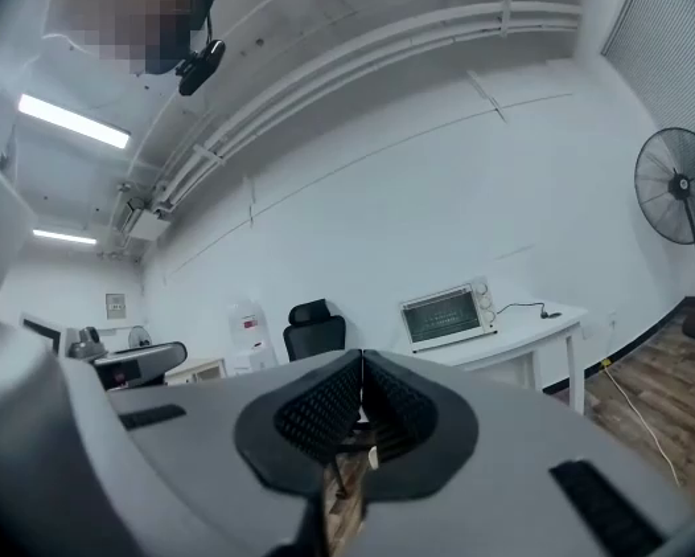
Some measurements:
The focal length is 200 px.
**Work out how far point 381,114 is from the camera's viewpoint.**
Along the camera's viewing axis, point 381,114 is 140 centimeters out.

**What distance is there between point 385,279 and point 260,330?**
Point 385,279 and point 260,330 sit about 125 centimeters from each other.

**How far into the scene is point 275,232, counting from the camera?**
The camera sees point 275,232 at a depth of 181 centimeters.

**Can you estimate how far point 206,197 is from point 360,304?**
The direct distance between point 360,304 and point 206,197 works out to 264 centimeters.

